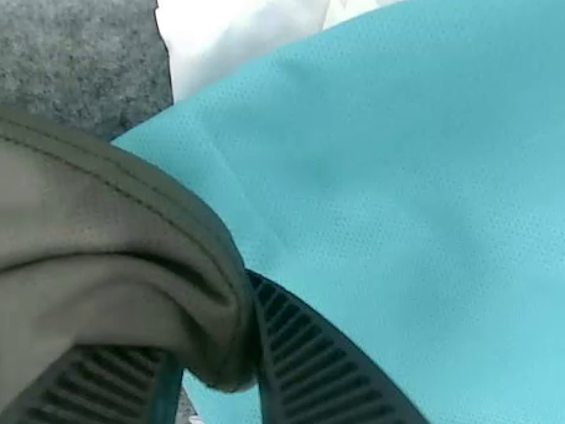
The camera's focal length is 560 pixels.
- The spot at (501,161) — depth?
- 15.0 cm
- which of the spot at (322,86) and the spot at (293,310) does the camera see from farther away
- the spot at (322,86)
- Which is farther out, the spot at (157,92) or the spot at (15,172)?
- the spot at (157,92)
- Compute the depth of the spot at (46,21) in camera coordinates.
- 15.1 cm
